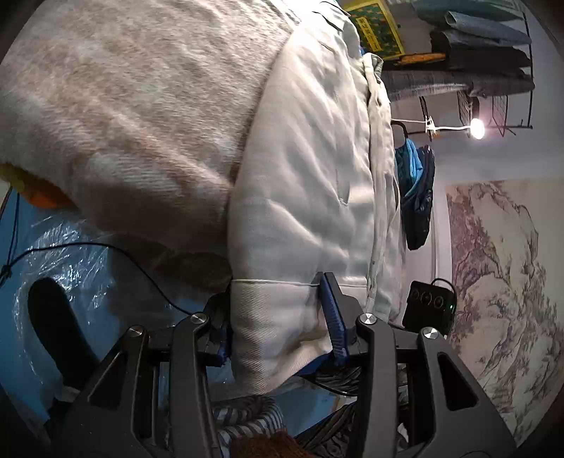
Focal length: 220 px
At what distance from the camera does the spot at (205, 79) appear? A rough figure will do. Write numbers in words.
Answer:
Ten centimetres
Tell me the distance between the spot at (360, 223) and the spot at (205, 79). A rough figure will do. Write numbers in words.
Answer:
Sixteen centimetres
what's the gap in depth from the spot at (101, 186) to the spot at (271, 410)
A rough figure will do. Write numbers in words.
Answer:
Twenty-eight centimetres
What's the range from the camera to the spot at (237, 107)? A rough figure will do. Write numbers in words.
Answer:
Twelve centimetres
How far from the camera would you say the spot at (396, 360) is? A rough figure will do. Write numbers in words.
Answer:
Five centimetres
